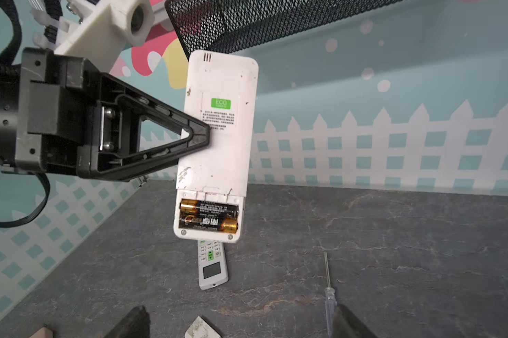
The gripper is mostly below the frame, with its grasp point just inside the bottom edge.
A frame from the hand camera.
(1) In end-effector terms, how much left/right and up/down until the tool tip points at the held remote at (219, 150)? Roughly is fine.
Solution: 1 cm to the left and 3 cm up
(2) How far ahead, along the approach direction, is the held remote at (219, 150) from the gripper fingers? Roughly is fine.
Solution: 11 cm
